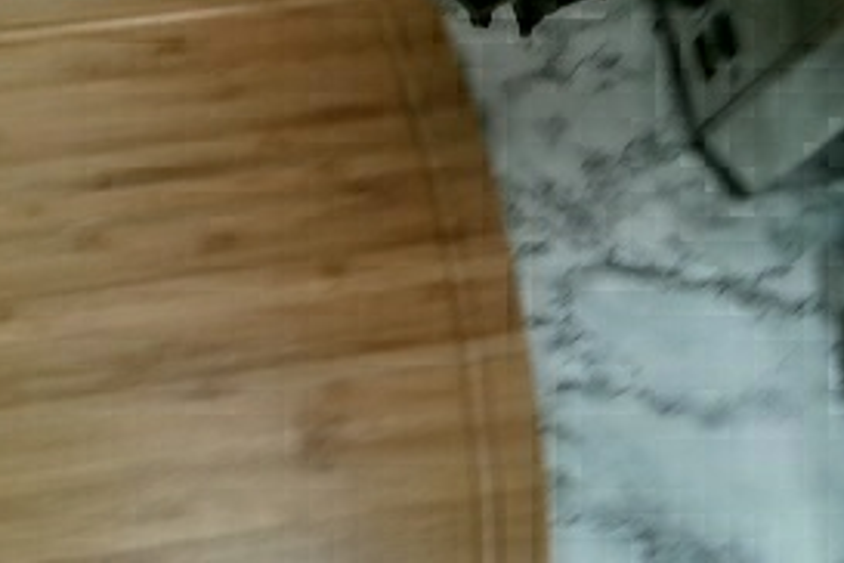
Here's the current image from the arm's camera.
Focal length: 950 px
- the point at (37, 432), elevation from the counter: 1.8 centimeters
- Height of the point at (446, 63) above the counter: 1.6 centimeters
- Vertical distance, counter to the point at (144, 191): 1.8 centimeters
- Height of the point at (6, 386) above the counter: 1.8 centimeters
